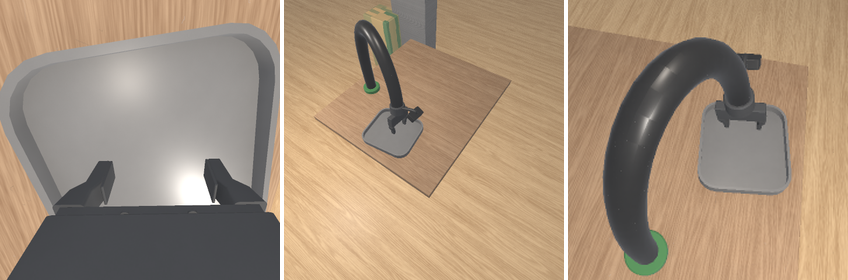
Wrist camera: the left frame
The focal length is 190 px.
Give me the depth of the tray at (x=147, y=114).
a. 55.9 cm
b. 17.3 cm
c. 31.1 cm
b. 17.3 cm
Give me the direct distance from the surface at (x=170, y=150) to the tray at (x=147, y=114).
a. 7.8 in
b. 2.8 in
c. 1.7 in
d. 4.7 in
c. 1.7 in
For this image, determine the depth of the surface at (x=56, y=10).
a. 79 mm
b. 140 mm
b. 140 mm
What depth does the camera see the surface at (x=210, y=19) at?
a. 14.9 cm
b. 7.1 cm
a. 14.9 cm
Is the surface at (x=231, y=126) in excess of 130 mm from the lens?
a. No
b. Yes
b. Yes
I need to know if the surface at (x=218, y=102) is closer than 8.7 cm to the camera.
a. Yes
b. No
b. No
